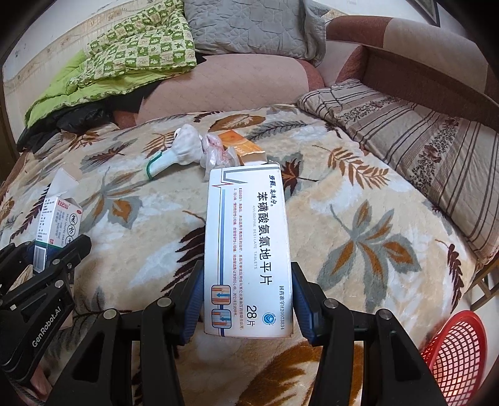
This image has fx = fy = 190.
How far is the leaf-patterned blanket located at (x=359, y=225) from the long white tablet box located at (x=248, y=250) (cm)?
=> 17.4
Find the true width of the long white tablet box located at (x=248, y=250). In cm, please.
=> 4.8
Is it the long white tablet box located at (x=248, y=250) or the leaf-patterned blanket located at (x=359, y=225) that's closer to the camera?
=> long white tablet box
